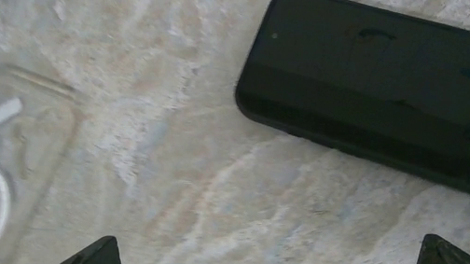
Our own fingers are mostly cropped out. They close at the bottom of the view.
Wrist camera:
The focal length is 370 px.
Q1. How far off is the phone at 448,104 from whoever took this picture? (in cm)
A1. 16.6

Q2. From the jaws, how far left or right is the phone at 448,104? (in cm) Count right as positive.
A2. 8.2

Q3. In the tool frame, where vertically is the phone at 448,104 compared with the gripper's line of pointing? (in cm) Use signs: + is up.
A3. 0.7

